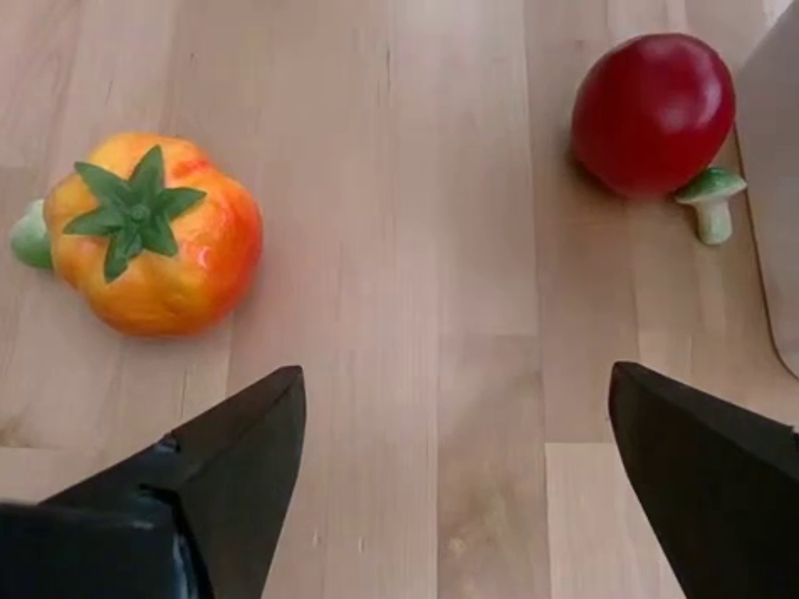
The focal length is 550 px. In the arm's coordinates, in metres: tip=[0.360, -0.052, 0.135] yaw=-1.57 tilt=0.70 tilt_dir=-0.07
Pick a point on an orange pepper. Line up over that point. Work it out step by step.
Orange pepper: pixel (158, 235)
Spot straight below the gripper: (404, 452)
Error right in the picture ≈ -0.091 m
Error up in the picture ≈ 0.068 m
Picture right, in the arm's axes = (cos(yaw), sin(yaw)) = (cos(-1.57), sin(-1.57)) = (0.001, -1.000)
Picture up, in the arm's axes = (-sin(yaw), cos(yaw)) = (1.000, 0.001)
Move = error right × picture right + error up × picture up = -0.091 × (0.001, -1.000) + 0.068 × (1.000, 0.001) = (0.068, 0.091) m
New position = tip + move = (0.360, -0.052) + (0.068, 0.091) = (0.428, 0.039) m
Distance to move = √(0.068² + 0.091²) = 0.114 m
Lined up before moving (within 0.02 m)? 0.114 ≥ 0.02, so no
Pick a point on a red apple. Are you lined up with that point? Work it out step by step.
Red apple: pixel (652, 114)
Spot straight below the gripper: (404, 452)
Error right in the picture ≈ 0.100 m
Error up in the picture ≈ 0.134 m
Picture right, in the arm's axes = (cos(yaw), sin(yaw)) = (cos(-1.57), sin(-1.57)) = (0.001, -1.000)
Picture up, in the arm's axes = (-sin(yaw), cos(yaw)) = (1.000, 0.001)
Move = error right × picture right + error up × picture up = 0.100 × (0.001, -1.000) + 0.134 × (1.000, 0.001) = (0.134, -0.100) m
New position = tip + move = (0.360, -0.052) + (0.134, -0.100) = (0.494, -0.152) m
Distance to move = √(0.134² + (-0.100)²) = 0.167 m
Lined up (within 0.02 m)? 0.167 ≥ 0.02, so no
